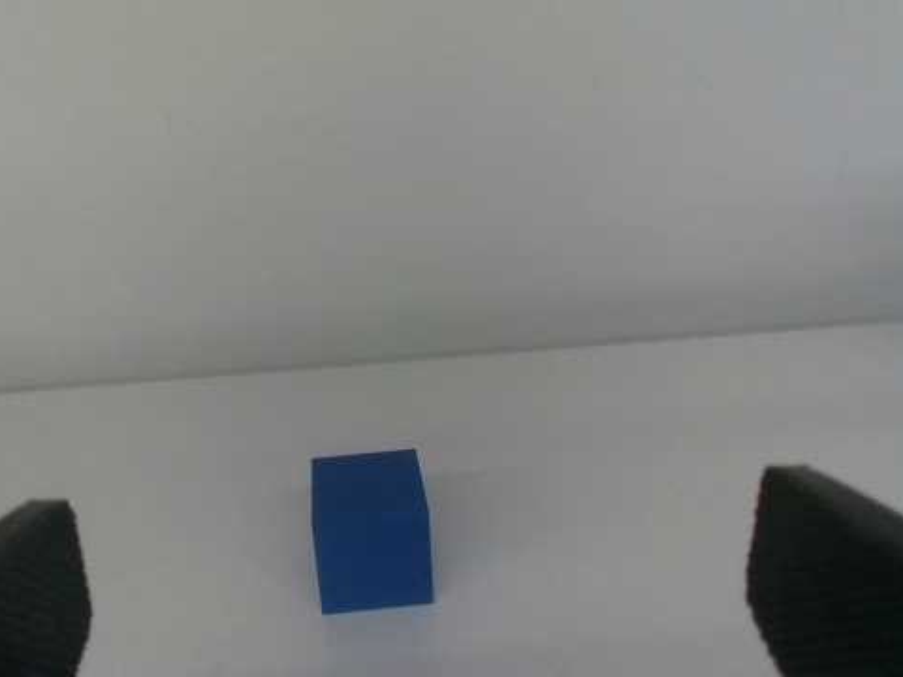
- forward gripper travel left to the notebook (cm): can't see any notebook
